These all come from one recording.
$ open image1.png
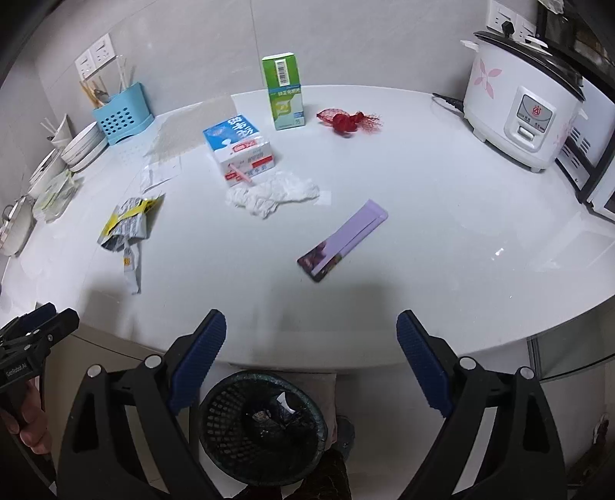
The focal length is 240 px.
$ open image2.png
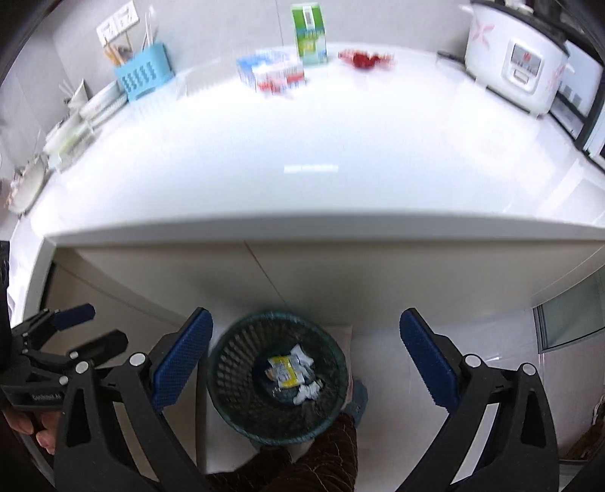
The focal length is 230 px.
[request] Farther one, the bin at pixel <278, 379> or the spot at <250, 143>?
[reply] bin at pixel <278, 379>
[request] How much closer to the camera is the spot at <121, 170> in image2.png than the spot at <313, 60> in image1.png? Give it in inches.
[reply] 6.4
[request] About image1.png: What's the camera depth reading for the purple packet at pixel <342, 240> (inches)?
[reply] 8.5
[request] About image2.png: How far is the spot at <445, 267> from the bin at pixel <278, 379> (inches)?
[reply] 20.6
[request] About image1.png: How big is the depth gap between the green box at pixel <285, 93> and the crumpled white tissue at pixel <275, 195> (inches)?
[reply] 1.7
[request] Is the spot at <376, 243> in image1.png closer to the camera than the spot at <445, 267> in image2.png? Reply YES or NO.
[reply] YES
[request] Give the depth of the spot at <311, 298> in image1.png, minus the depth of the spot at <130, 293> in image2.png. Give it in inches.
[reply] -11.3
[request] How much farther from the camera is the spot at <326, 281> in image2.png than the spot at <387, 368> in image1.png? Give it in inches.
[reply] 6.3
